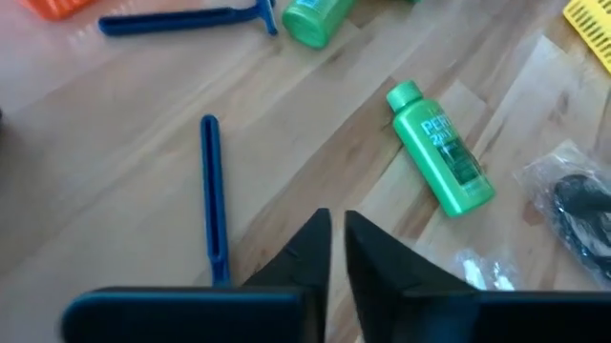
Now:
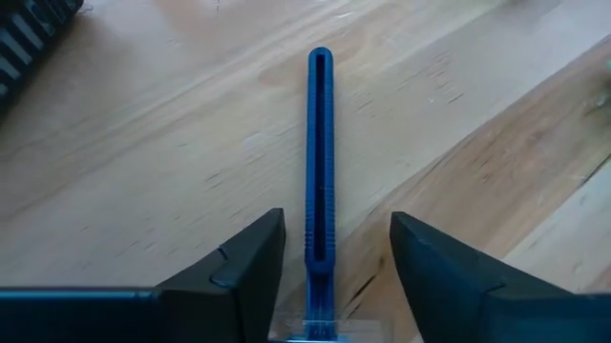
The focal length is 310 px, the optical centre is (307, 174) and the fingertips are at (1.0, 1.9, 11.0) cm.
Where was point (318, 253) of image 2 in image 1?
[215, 250]
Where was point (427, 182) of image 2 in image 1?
[288, 193]
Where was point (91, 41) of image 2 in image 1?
[14, 141]
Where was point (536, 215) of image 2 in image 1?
[354, 201]
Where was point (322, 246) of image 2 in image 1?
[217, 246]
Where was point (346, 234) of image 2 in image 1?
[238, 239]
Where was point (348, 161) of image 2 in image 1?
[233, 192]
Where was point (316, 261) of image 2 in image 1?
[214, 255]
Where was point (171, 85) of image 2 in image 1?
[93, 163]
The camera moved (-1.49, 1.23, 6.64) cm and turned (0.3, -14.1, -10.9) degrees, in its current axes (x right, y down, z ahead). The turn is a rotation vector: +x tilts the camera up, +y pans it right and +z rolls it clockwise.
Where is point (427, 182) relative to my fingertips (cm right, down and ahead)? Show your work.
Match in image 1: (288, 193)
Lens distortion: small
With the camera's turn undone = (288, 193) rotated by (-0.3, 14.1, 10.9) degrees = (361, 198)
Parallax in x = 361 - 427 = -66 px
Pixels from centre = 361 - 307 = 54 px
Depth = (focal length · move right - pixels from centre · move ahead) / parallax = (310 · (-1.49) - 54 · 6.64) / (-66) = (-461.9 - 358.56) / (-66) = -820.46 / (-66) = 12.4 cm
Right of the camera = (x - centre x) · depth / focal length = (427 - 307) · 12.4 / 310 = 4.8 cm
Down from the camera = (y - centre y) · depth / focal length = (182 - 174) · 12.4 / 310 = 0.3 cm
Offset = (right, down, depth) - fingertips = (4.8, 0.3, 12.4) - (1.0, 1.9, 11.0) = (3.8, -1.6, 1.4) cm
Between the fingers? no
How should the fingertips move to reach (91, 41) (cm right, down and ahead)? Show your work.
Match in image 1: (14, 141)
Lens distortion: small
With the camera's turn undone = (14, 141) rotated by (-0.3, 14.1, 10.9) degrees = (142, 109)
Parallax in y = 109 - 41 = 68 px
Pixels from centre = 109 - 174 = -65 px
Depth = (focal length · move down - pixels from centre · move ahead) / parallax = (310 · 1.23 - (-65) · 6.64) / 68 = (381.3 - (-431.6)) / 68 = 812.9 / 68 = 12.0 cm
Right of the camera = (x - centre x) · depth / focal length = (91 - 307) · 12.0 / 310 = -8.4 cm
Down from the camera = (y - centre y) · depth / focal length = (41 - 174) · 12.0 / 310 = -5.1 cm
Offset = (right, down, depth) - fingertips = (-8.4, -5.1, 12.0) - (1.0, 1.9, 11.0) = (-9.4, -7.0, 1.0) cm
Between the fingers? no
